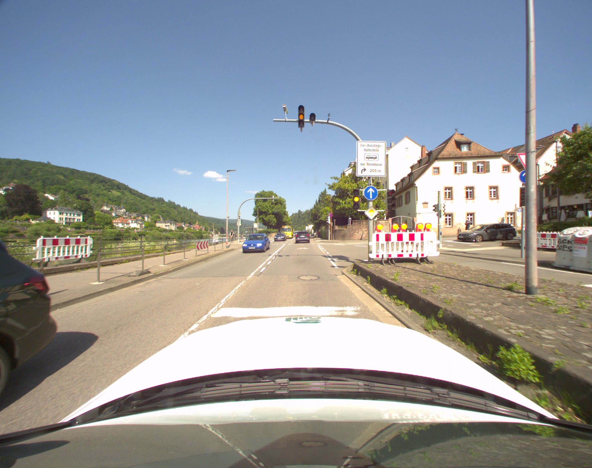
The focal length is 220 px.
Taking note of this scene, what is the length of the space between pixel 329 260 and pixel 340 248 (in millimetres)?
6248

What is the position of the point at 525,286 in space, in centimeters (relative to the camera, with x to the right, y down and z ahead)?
(424, 99, 416)

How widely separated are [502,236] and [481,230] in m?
1.80

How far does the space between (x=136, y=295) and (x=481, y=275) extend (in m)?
8.49

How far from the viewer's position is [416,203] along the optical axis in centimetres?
2725

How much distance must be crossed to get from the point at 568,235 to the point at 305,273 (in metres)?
9.63

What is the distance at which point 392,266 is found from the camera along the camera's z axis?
6841mm

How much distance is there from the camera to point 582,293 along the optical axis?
368cm

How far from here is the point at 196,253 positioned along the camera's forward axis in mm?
14719

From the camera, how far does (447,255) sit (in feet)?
40.6

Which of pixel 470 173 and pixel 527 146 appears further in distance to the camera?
pixel 470 173

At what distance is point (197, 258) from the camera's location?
39.7ft

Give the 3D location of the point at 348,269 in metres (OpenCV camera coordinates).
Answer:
(1.86, 1.39, 8.59)

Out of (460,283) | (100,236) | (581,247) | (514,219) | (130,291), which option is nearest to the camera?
(460,283)

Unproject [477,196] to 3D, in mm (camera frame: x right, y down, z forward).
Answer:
(20993, -4185, 26262)

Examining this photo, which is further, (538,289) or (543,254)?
(543,254)

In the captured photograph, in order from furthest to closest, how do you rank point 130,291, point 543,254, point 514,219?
1. point 514,219
2. point 543,254
3. point 130,291

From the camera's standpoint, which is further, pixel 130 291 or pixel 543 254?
pixel 543 254

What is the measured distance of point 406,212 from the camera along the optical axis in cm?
3039

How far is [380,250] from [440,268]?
31.7ft

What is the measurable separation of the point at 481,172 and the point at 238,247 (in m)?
29.2

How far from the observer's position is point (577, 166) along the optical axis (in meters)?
14.4

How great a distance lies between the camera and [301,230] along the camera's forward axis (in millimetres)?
27145
